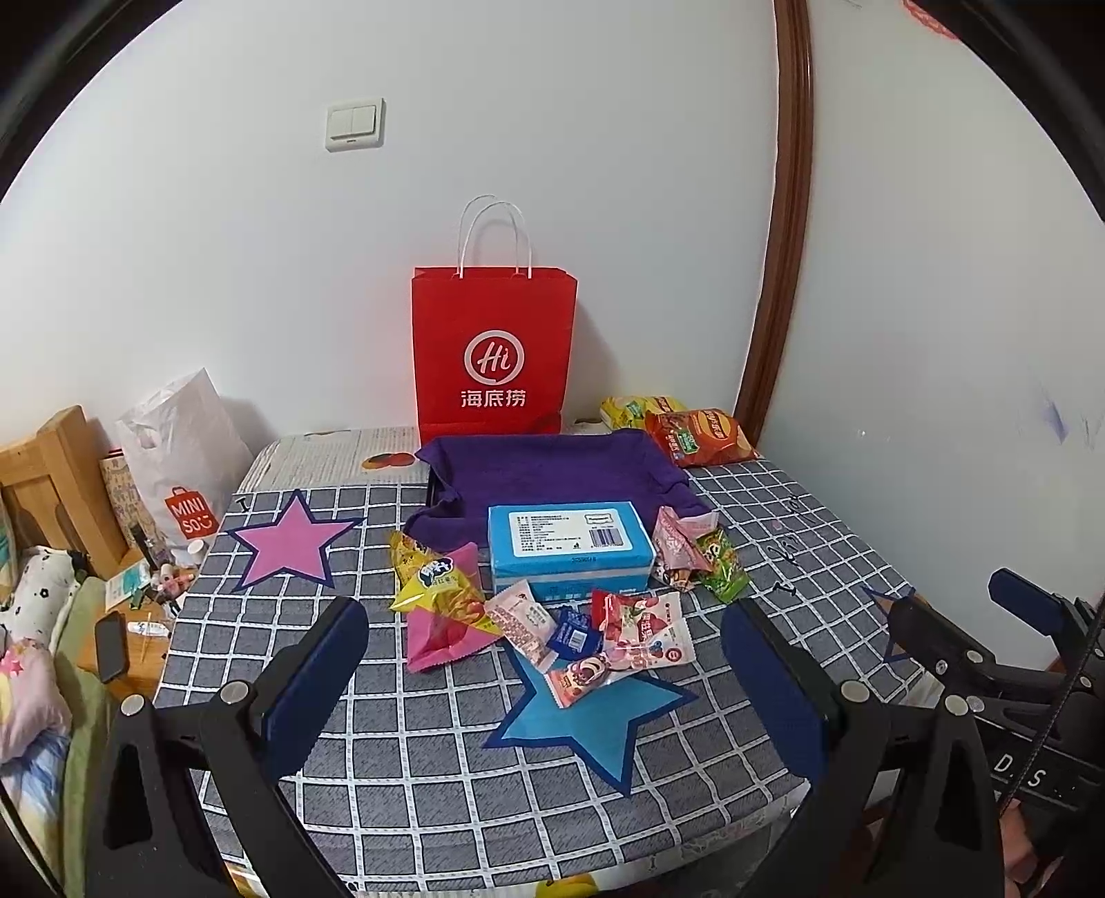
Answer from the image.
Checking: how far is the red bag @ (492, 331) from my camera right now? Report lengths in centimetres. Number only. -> 55.8
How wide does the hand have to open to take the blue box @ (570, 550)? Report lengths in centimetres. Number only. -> 9.7
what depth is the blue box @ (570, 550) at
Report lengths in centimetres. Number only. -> 39.4
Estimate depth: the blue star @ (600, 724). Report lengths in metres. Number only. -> 0.293
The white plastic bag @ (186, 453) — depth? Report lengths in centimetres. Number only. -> 47.2
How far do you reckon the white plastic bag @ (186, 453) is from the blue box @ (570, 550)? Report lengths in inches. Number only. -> 23.0
